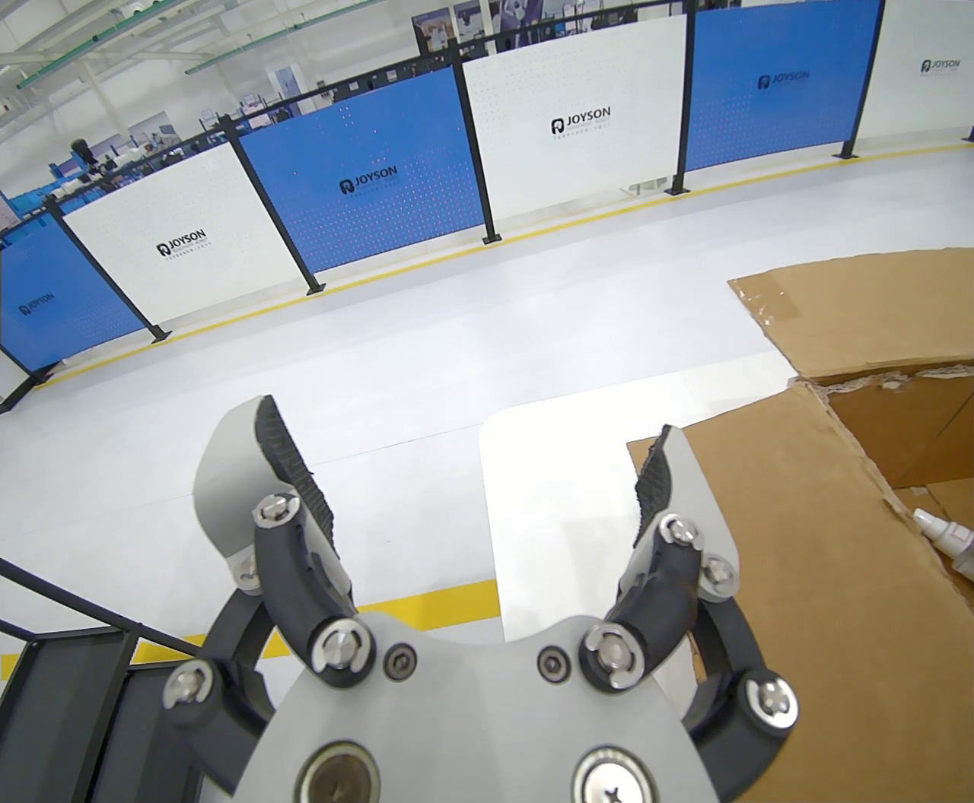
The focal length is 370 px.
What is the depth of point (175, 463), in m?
1.73
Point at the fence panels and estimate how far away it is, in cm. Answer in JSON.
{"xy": [358, 191], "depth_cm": 245.6}
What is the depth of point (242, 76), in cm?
385.1
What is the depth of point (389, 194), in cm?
249.1
